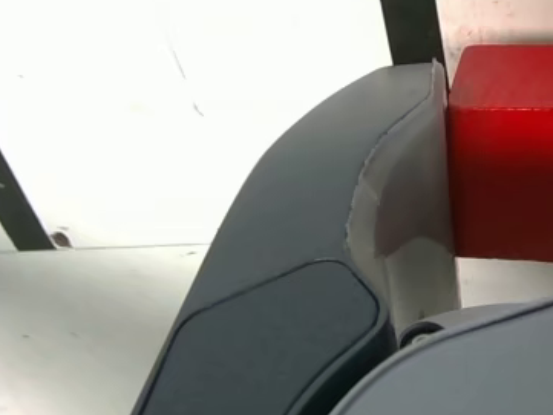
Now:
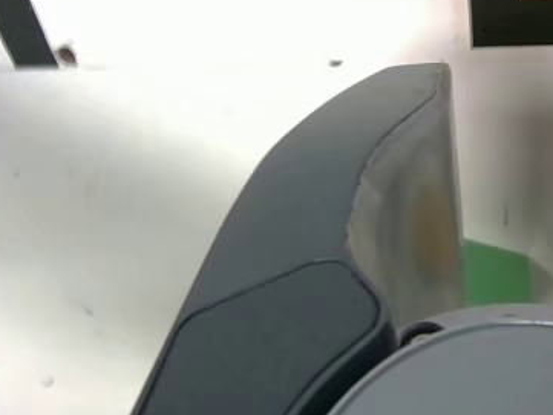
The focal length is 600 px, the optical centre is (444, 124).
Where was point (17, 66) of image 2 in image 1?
[19, 250]
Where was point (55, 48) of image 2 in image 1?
[51, 233]
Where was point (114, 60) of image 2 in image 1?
[103, 242]
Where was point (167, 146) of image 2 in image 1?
[159, 310]
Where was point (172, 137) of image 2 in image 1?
[162, 302]
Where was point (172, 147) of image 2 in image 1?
[163, 311]
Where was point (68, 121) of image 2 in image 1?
[67, 292]
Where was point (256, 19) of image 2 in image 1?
[226, 205]
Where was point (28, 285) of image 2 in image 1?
out of view
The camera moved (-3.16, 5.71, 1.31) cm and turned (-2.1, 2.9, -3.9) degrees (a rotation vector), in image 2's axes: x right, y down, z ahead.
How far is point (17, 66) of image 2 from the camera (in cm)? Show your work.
Same point in image 1: (19, 250)
Lens distortion: small
With the camera's turn undone = (19, 250) rotated by (2.1, -2.9, 3.9) degrees = (-33, 201)
Shift in y = 201 - 66 = 135 px
Pixels from centre = 201 - 124 = 77 px
Depth = (focal length * move down - pixels from centre * move ahead) / shift = (600 * 5.71 - 77 * 1.31) / 135 = (3426 - 100.87) / 135 = 3325.13 / 135 = 24.6 cm
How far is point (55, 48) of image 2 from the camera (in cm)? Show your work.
Same point in image 1: (51, 233)
Lens distortion: small
With the camera's turn undone = (51, 233) rotated by (2.1, -2.9, 3.9) degrees = (2, 185)
Shift in y = 185 - 48 = 137 px
Pixels from centre = 185 - 124 = 61 px
Depth = (focal length * move down - pixels from centre * move ahead) / shift = (600 * 5.71 - 61 * 1.31) / 137 = (3426 - 79.91) / 137 = 3346.09 / 137 = 24.4 cm
